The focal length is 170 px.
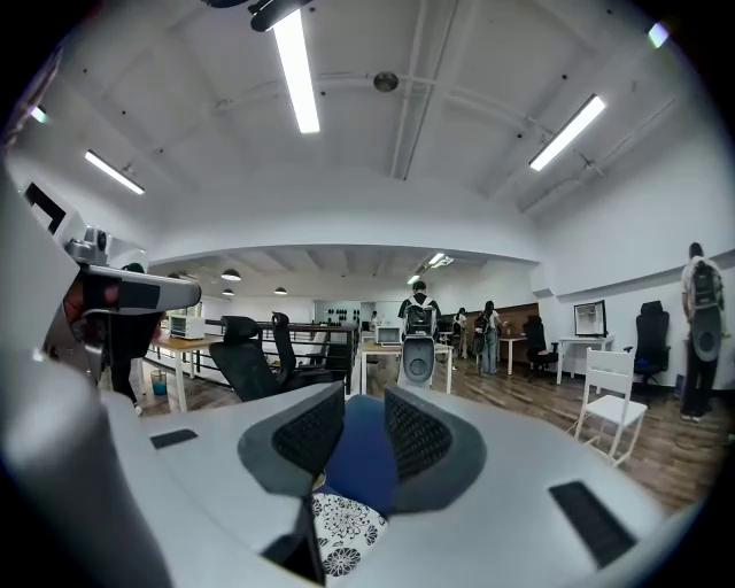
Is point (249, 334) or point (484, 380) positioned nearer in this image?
point (249, 334)

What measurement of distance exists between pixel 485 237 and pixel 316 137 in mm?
2756

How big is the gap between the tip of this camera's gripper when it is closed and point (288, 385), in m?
1.546

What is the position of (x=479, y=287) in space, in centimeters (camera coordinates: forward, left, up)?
(428.6, -297.9, 19.1)

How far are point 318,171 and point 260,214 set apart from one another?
1071mm

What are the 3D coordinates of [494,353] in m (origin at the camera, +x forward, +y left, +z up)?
(2.879, -2.424, -1.145)

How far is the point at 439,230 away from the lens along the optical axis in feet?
7.346

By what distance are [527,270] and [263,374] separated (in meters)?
4.358

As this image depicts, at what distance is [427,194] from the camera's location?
230.8 centimetres

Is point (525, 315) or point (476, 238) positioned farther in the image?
point (525, 315)

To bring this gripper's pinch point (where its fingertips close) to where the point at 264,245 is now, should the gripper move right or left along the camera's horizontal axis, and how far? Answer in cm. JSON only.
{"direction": "left", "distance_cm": 140.0}

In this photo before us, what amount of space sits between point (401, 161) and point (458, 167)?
884 mm

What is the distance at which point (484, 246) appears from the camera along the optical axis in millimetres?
2262

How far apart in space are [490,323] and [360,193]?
3244 mm

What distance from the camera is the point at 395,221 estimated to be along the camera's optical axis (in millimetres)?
2209

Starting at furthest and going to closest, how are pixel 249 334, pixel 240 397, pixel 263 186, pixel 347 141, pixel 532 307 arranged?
1. pixel 532 307
2. pixel 263 186
3. pixel 347 141
4. pixel 249 334
5. pixel 240 397

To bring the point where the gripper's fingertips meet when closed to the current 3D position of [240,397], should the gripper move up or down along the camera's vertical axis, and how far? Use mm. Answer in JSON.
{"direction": "down", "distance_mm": 497}

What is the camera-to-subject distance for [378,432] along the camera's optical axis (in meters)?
0.402

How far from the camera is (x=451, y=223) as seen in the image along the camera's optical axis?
2.270 meters

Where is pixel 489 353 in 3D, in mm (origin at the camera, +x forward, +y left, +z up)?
(2910, -2334, -1145)

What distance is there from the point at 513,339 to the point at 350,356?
2.966 metres

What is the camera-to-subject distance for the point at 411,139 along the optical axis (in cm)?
169.7

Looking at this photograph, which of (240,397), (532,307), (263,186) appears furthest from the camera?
(532,307)

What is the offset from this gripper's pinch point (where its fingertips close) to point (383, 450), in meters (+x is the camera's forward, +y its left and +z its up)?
(0.261, -0.040, -0.361)

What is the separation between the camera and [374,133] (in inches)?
67.01

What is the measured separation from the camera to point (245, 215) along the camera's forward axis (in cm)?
210.1
